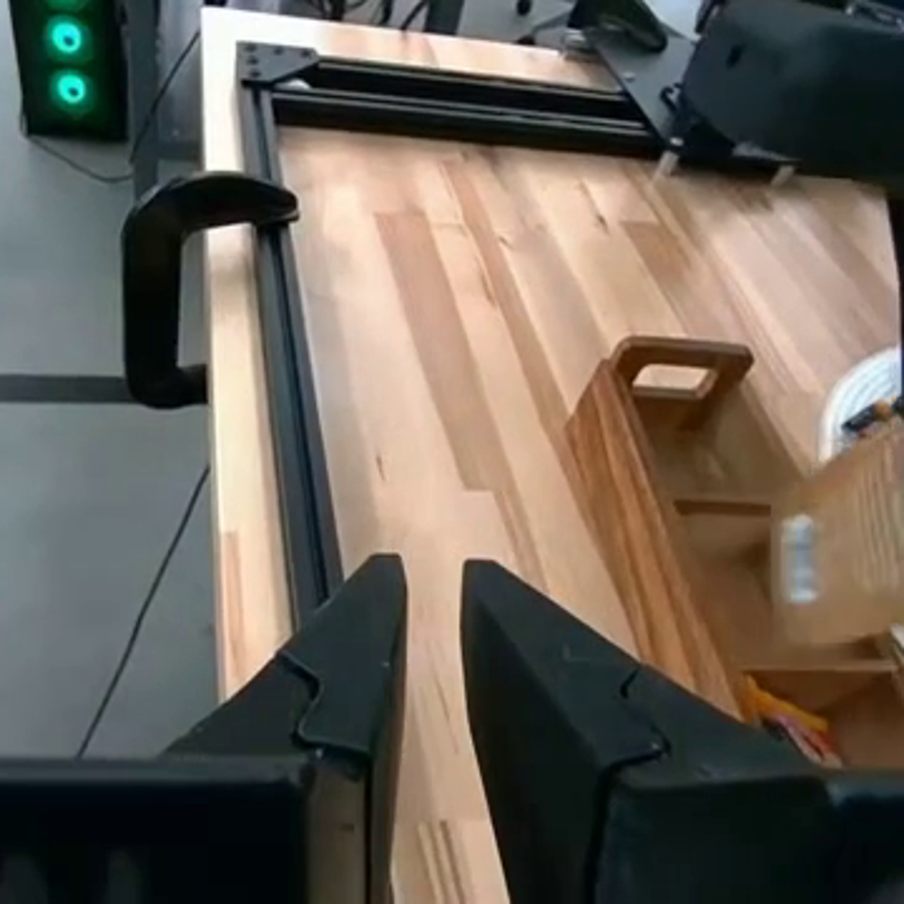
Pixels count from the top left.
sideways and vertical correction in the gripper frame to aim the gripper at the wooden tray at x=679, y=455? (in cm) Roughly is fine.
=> right by 15 cm, then down by 9 cm
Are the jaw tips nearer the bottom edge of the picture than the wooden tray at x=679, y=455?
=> yes
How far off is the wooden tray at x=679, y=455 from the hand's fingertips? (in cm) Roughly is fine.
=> around 35 cm
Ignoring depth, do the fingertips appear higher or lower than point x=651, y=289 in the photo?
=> lower
